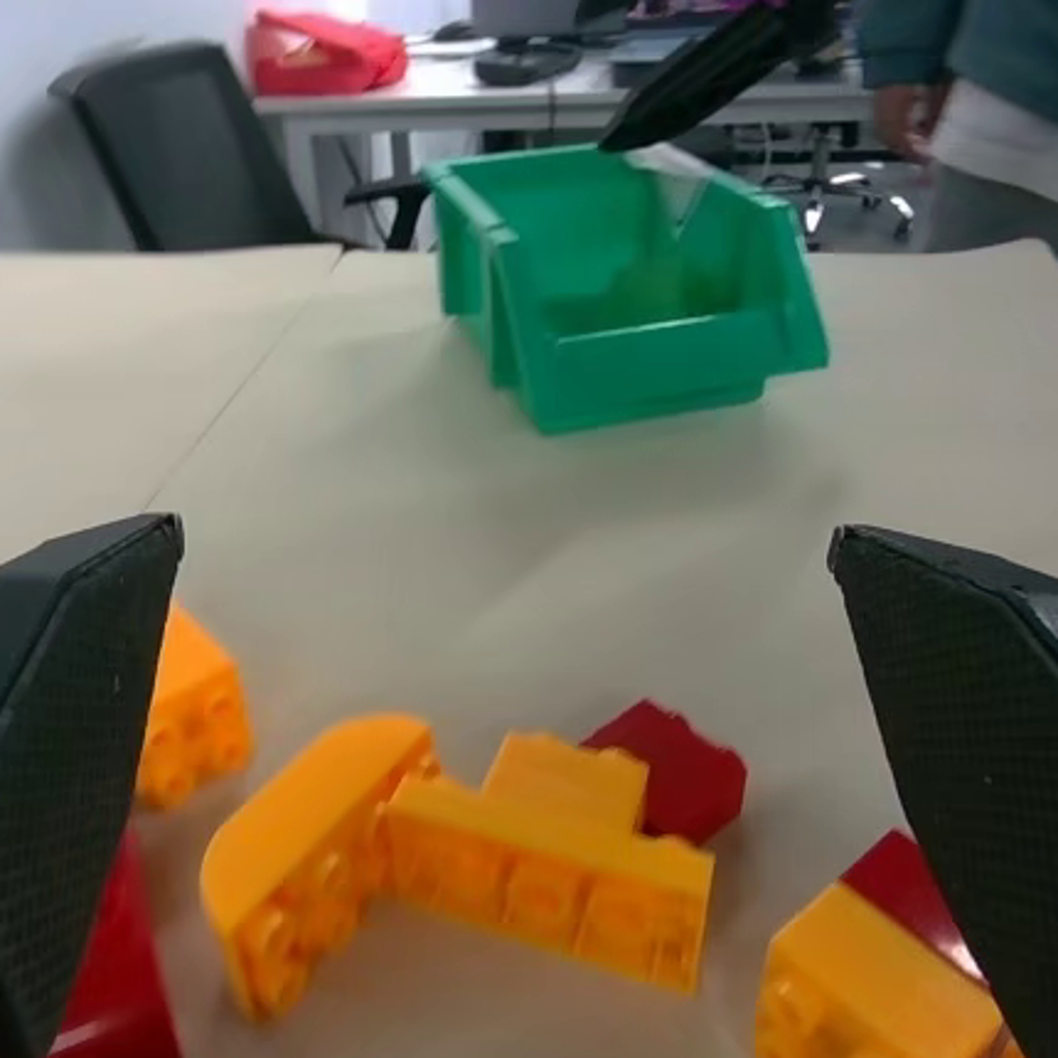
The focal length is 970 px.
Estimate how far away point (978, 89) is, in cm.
89.4
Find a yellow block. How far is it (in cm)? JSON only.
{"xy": [596, 894], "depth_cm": 19.5}
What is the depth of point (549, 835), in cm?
19.8
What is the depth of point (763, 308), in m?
0.42
